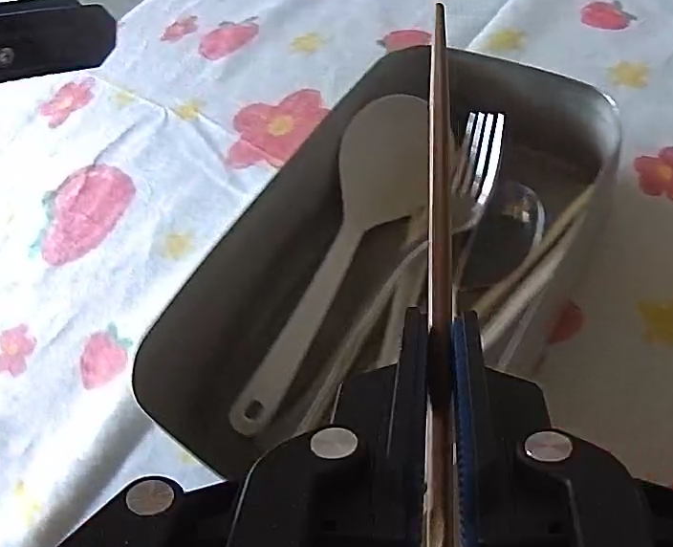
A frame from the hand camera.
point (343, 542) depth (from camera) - 0.074 meters
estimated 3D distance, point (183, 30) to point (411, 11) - 0.193 meters
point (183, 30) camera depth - 0.443 meters
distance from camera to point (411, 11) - 0.376 meters
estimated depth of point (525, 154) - 0.274 meters
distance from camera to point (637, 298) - 0.226 meters
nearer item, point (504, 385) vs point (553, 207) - point (504, 385)
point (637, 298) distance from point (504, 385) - 0.158 meters
